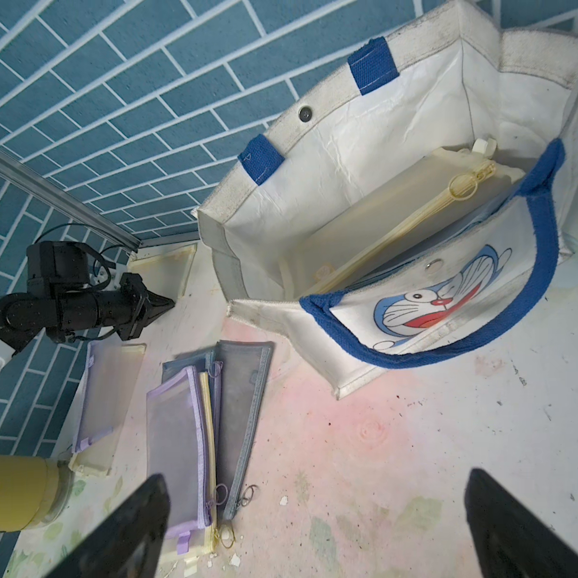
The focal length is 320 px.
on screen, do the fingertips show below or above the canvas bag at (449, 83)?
below
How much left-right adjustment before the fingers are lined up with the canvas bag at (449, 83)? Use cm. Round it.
right 13cm
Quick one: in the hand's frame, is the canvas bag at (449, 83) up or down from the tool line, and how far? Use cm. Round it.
up 12cm
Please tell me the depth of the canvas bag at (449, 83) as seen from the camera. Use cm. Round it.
~31cm
